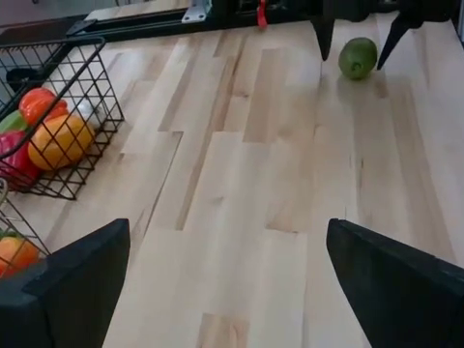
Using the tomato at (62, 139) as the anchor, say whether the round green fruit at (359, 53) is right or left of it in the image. Right
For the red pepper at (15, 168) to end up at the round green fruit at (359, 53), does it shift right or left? Right
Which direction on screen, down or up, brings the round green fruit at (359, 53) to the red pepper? Down
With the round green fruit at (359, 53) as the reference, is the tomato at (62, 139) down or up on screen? Down
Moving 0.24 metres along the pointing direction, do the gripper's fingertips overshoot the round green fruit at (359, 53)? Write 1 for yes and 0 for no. 0
